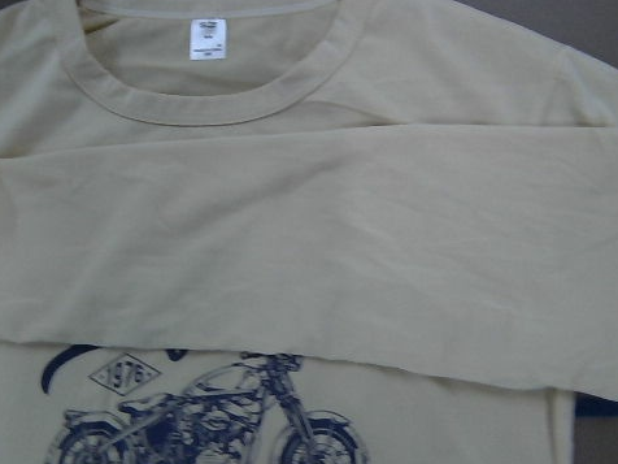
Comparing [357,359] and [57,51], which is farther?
[57,51]

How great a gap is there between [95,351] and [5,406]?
56 millimetres

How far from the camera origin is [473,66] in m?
0.345

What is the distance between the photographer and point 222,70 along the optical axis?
1.138 feet

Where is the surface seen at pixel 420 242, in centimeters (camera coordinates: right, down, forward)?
(6.1, 0.6, 33.3)

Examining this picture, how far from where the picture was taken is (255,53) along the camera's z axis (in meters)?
0.348

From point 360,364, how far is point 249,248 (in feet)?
0.285

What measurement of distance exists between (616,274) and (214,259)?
0.217 meters

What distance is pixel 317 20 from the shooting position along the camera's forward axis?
0.349 meters

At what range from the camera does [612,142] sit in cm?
33.7

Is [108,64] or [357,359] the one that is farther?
[108,64]

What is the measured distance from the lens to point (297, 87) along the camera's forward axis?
34.5 cm

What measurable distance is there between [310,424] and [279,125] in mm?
166

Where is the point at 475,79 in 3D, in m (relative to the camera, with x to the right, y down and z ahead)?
(0.095, -0.087, 0.344)

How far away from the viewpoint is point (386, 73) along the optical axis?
345 mm

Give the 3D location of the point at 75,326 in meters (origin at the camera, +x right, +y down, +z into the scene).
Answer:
(-0.130, 0.053, 0.332)

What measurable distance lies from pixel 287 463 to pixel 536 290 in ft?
0.529

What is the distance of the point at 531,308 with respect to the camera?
32.7 centimetres

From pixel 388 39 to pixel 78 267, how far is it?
220mm

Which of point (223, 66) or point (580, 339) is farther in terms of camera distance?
point (223, 66)

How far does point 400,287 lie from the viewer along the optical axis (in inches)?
13.02
